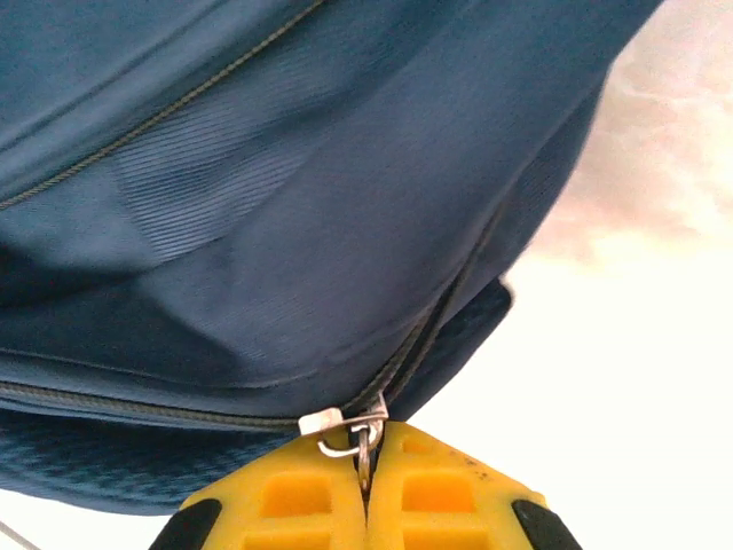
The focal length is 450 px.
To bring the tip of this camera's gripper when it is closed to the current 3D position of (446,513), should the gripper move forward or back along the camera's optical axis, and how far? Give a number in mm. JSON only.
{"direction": "back", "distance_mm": 33}

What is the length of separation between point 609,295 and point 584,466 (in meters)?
0.065

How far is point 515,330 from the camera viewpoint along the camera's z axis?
0.163 m

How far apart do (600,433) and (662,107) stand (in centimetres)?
11.2

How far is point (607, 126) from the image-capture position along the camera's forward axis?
144 millimetres

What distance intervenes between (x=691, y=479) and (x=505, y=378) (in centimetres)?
7.1

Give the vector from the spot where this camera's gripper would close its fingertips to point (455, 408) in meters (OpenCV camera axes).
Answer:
(0.033, 0.014, 0.080)

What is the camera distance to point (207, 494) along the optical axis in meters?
0.065

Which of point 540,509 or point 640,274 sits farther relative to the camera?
point 640,274

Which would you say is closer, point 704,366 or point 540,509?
point 540,509

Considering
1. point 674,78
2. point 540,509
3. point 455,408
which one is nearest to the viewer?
point 540,509

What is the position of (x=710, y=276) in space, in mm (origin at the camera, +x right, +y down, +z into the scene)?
(111, -1, 144)

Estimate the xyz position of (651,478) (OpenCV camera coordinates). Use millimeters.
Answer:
(102, 71, 159)

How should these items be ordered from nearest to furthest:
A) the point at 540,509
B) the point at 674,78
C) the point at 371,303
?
the point at 540,509 → the point at 371,303 → the point at 674,78

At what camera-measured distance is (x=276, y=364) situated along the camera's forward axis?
0.091 metres

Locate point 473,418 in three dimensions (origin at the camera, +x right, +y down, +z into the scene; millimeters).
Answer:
(41, 53, 172)

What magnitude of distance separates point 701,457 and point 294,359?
0.497 feet

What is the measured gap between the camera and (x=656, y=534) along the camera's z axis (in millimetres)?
162

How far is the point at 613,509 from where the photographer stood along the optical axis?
0.539 ft

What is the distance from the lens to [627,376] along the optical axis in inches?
6.14

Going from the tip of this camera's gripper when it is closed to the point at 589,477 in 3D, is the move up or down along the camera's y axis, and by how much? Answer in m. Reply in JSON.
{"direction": "down", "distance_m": 0.037}

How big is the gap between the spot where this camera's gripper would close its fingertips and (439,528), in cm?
3.7

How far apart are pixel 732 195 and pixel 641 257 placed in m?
0.031

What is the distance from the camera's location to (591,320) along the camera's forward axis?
15.6cm

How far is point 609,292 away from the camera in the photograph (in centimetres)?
15.3

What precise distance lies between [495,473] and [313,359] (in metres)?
0.040

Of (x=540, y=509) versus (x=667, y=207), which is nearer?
(x=540, y=509)
